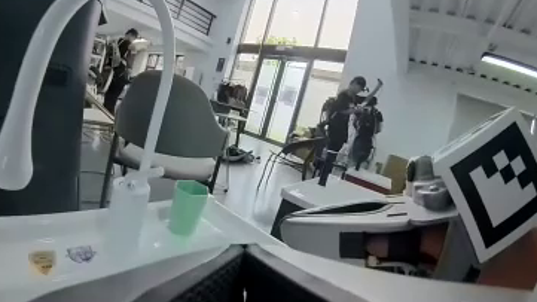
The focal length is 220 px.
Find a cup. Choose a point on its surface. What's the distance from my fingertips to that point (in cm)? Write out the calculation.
Where the fingertips would meet: at (256, 237), depth ≈ 11.0 cm
Cup: at (185, 216), depth ≈ 38.2 cm
Ahead = object depth - fingertip depth = 38.2 - 11.0 = 27.2 cm
Right of the fingertips ≈ -10.7 cm
Down from the fingertips ≈ 9.3 cm
Distance = √(ahead² + right² + down²) = √(27.2² + (-10.7)² + 9.3²) = 30.7 cm
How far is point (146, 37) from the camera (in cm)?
593.8
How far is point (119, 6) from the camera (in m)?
4.459
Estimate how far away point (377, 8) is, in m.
3.846
